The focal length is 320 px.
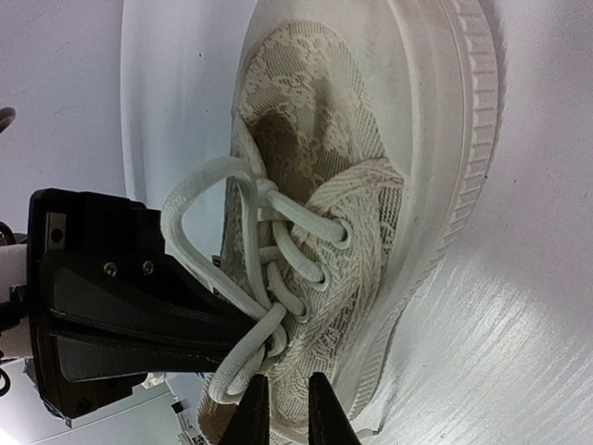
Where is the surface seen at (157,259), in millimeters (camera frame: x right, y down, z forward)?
(-59, 16, 135)

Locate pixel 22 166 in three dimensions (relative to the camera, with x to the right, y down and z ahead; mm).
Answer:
(-478, -102, 427)

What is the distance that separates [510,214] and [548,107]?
3.8 centimetres

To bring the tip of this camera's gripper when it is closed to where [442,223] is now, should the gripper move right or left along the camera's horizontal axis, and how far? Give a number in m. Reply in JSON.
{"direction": "right", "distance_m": 0.041}

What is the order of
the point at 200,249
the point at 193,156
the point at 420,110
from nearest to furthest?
1. the point at 420,110
2. the point at 193,156
3. the point at 200,249

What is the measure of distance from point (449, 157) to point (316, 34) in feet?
0.152

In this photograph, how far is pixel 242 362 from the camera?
0.296 feet

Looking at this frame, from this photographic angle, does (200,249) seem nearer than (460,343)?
No

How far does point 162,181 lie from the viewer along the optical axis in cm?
36.5

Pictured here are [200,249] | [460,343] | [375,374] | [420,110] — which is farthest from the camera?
[200,249]

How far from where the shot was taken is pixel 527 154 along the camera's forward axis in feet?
0.263

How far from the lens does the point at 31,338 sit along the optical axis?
4.03 inches

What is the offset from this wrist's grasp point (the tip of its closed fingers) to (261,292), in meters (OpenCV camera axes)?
(-0.012, -0.028, 0.010)

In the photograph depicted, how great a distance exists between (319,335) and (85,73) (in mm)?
564

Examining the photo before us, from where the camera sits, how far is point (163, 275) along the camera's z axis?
5.32 inches

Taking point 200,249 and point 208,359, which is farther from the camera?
point 200,249

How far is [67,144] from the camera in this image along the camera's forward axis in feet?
1.533

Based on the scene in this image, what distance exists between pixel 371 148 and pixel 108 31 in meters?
0.557

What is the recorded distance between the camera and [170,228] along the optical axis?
0.272 ft

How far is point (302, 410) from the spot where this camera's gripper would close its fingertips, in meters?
0.028

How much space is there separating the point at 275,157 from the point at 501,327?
11.1 cm

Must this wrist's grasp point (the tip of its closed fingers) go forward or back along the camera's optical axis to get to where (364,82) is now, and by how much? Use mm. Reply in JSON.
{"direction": "back", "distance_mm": 27}

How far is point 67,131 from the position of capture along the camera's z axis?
0.455m

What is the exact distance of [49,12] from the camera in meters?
0.330

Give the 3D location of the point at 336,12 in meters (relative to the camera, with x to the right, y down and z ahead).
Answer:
(0.011, -0.050, 0.064)

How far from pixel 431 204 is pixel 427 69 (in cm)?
3.4

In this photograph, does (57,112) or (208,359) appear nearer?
(208,359)
